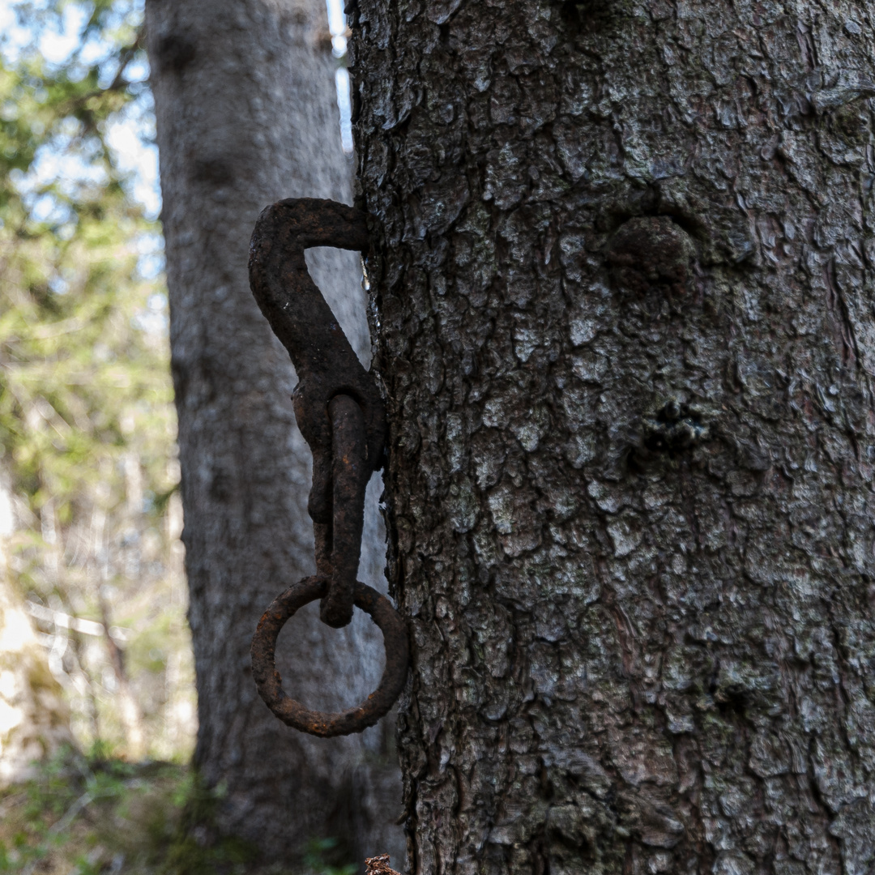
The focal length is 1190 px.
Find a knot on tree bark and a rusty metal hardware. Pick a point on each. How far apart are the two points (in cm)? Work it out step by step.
Knot on tree bark: at (652, 256), depth ≈ 49.0 cm
Rusty metal hardware: at (332, 447), depth ≈ 54.2 cm
Gap across the image ≈ 15.7 cm
Depth gap = 54.2 - 49.0 = 5.2 cm
Total distance = sqrt(gap across the image^2 + depth gap^2) = sqrt(15.7^2 + 5.2^2) = 16.5 cm
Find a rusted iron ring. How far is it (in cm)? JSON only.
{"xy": [324, 718], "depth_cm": 52.9}
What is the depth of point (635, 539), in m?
0.487
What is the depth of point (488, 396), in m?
0.515
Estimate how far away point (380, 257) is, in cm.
55.4
